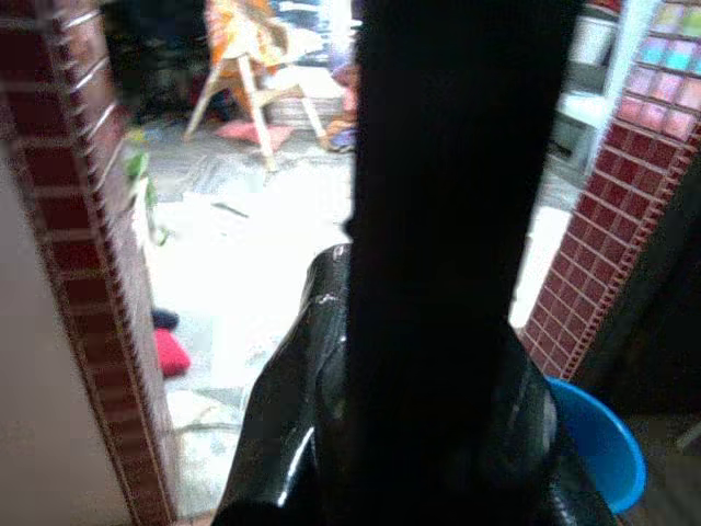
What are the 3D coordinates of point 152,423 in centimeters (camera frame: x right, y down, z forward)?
(-29.9, 24.5, 65.8)

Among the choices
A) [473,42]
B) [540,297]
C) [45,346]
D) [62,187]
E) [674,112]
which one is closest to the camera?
[473,42]

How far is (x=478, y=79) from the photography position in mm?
52

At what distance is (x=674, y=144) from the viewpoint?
736 millimetres

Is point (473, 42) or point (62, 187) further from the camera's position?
point (62, 187)

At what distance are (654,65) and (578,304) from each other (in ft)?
1.568

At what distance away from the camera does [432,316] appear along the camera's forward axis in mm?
60

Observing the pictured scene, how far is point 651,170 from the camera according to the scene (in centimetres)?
78.1

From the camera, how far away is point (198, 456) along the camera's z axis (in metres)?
0.922

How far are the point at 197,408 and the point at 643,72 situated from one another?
1.116m

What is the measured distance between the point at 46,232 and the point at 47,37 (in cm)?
19.3

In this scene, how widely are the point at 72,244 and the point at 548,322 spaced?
978 millimetres

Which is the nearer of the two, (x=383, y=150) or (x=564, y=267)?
(x=383, y=150)

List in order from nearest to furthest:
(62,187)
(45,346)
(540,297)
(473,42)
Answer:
1. (473,42)
2. (62,187)
3. (45,346)
4. (540,297)

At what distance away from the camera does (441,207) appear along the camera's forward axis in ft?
0.187

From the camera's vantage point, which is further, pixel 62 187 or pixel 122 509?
pixel 122 509

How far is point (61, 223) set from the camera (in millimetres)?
460

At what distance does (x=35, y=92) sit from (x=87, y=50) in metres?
0.070

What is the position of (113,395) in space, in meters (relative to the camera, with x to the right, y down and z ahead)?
(-0.331, 0.188, 0.609)

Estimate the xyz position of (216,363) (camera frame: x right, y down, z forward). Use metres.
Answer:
(-0.350, 0.266, 1.132)

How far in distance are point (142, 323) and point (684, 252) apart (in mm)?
954

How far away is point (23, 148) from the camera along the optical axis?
1.354ft

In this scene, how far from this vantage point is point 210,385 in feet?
3.516
